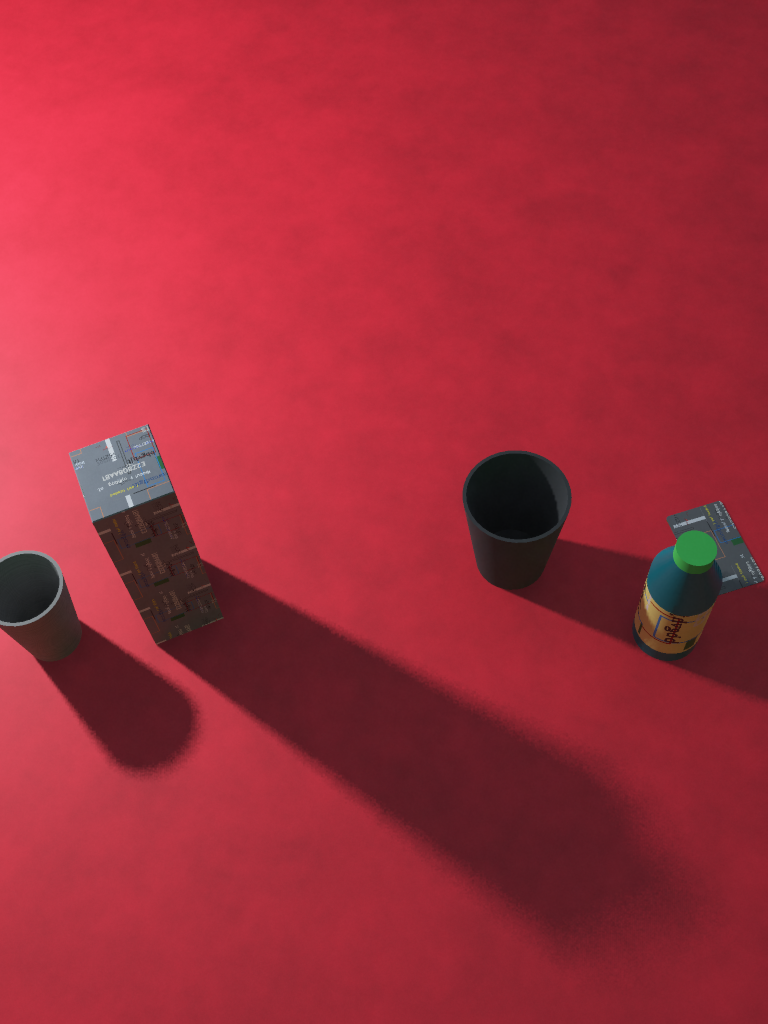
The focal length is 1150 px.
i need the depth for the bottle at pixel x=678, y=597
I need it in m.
About 0.871 meters.
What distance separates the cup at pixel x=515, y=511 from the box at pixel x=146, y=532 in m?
About 0.330 meters.
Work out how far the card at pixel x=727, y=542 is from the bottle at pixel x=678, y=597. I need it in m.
About 0.167 meters.
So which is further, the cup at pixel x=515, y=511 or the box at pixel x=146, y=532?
The cup.
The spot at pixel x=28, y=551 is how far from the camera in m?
About 0.936 meters.
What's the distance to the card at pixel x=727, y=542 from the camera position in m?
About 1.012 meters.
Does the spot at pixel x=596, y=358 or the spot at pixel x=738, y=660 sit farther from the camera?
The spot at pixel x=596, y=358.
